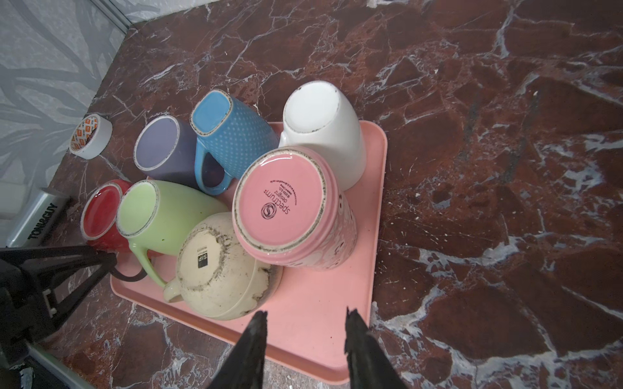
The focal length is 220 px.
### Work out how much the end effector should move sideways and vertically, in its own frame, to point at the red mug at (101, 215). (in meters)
0.247m left / 0.054m down

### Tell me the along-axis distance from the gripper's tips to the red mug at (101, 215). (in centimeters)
~17.3cm

